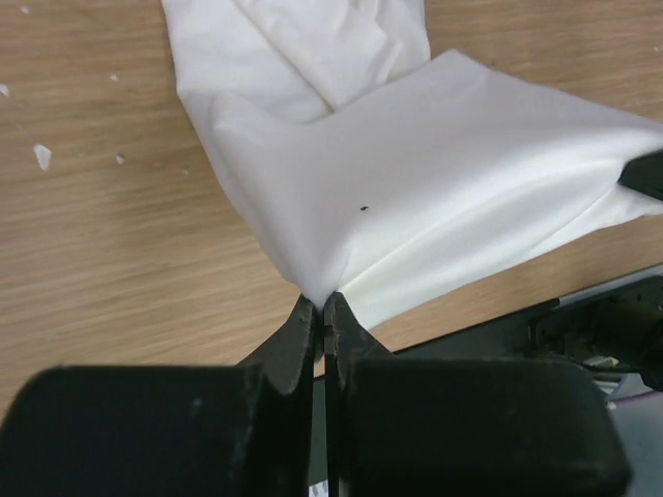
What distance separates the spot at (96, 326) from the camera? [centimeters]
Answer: About 30.0 cm.
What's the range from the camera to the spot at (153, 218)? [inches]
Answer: About 11.8 in.
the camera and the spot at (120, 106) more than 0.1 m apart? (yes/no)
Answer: Yes.
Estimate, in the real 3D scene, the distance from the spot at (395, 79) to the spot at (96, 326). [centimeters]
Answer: About 29.4 cm.
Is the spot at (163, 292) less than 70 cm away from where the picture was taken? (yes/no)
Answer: Yes.
